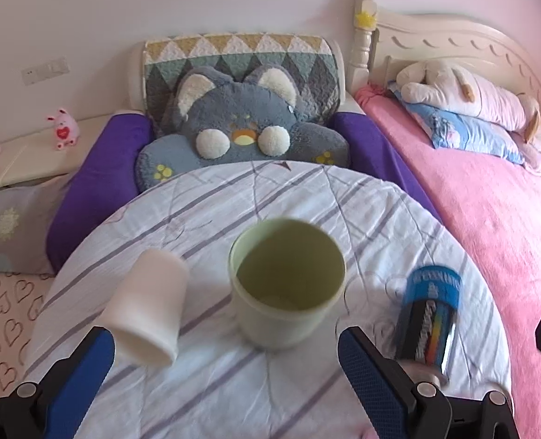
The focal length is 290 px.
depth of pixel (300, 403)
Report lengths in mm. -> 207 millimetres.
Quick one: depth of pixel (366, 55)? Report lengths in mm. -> 993 millimetres.
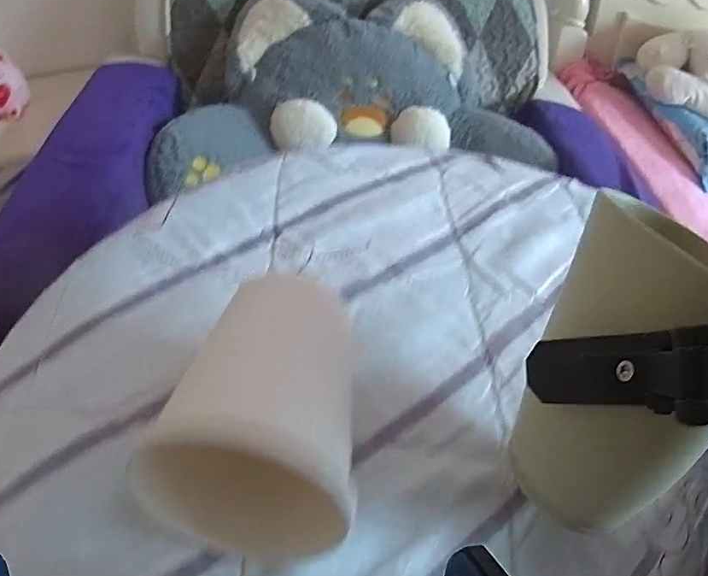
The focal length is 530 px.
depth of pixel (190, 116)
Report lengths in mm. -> 746 millimetres.
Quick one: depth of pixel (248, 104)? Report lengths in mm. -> 787 millimetres.
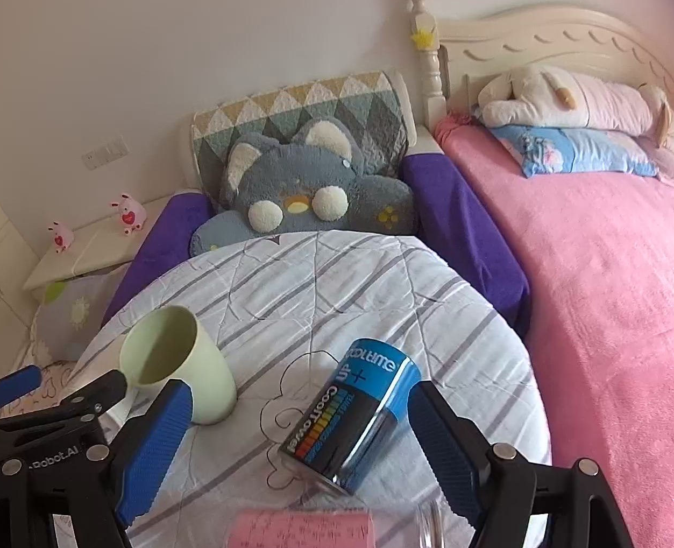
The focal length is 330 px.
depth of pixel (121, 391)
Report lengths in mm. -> 157 millimetres.
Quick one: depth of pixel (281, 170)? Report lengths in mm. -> 867 millimetres.
